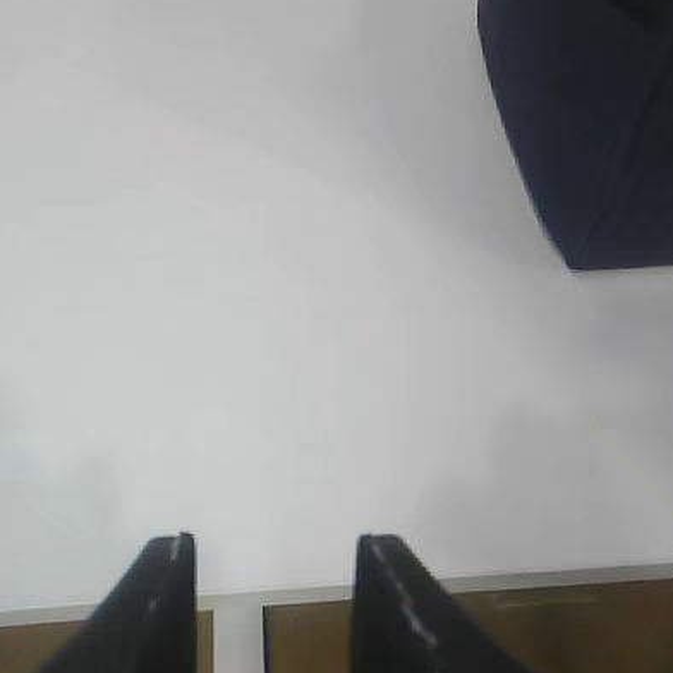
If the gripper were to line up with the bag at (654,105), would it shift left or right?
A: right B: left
A
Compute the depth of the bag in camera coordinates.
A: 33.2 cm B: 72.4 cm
A
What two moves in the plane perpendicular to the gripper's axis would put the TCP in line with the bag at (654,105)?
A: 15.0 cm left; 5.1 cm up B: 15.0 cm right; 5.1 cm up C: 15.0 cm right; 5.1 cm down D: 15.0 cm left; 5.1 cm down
B
